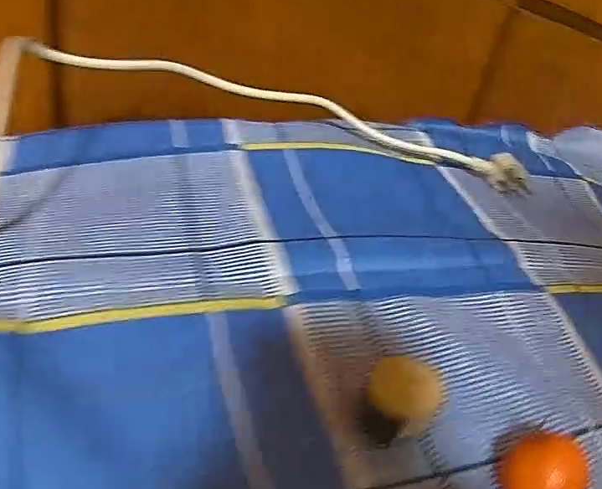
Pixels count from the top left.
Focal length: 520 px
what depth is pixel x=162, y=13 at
approximately 36.6 cm

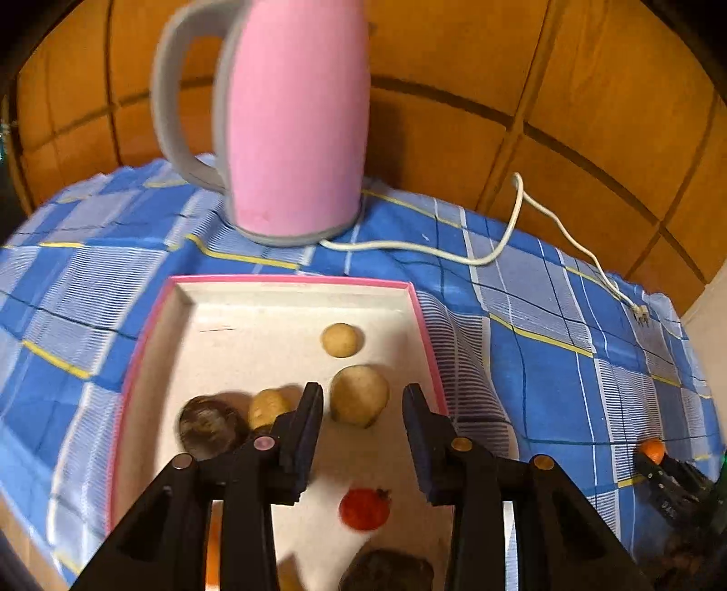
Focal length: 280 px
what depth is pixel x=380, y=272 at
approximately 24.2 cm

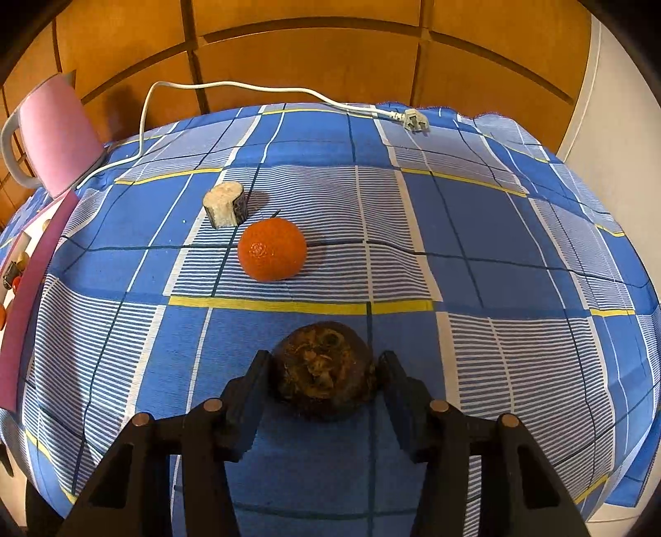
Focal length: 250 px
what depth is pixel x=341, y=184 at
approximately 20.3 cm

